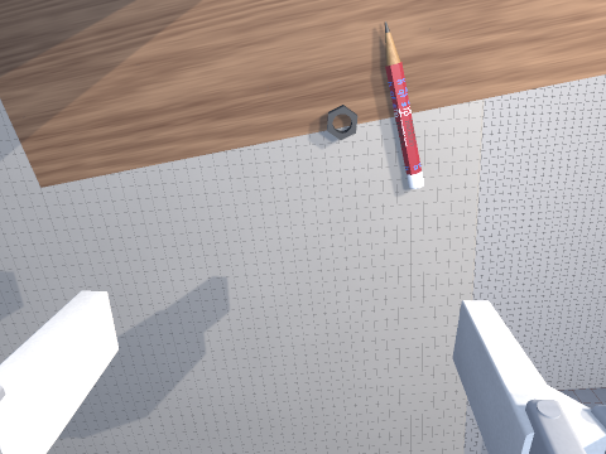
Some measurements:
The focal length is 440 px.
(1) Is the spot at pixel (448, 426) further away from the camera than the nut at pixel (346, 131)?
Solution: Yes.
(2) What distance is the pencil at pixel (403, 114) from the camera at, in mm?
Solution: 286 millimetres.
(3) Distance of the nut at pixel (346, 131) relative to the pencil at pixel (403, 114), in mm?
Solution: 39 millimetres.
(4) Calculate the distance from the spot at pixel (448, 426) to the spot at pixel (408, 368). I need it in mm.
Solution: 78 millimetres.
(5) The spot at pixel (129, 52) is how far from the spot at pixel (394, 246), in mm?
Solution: 226 millimetres.
